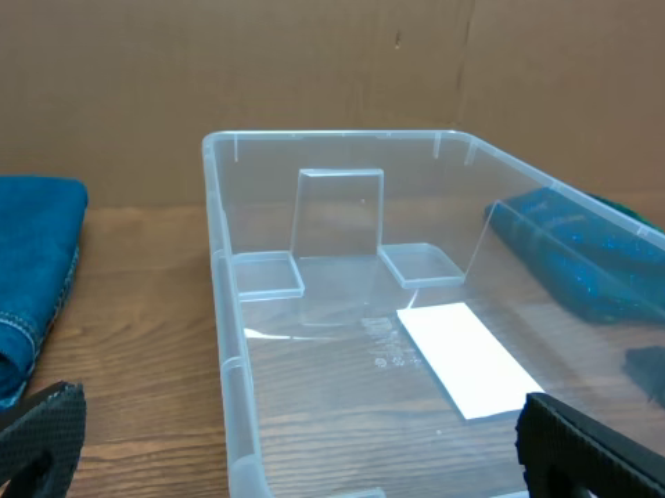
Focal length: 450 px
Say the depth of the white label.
34.0 centimeters
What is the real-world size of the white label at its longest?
11.7 centimeters
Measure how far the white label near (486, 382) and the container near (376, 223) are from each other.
20.5 centimeters
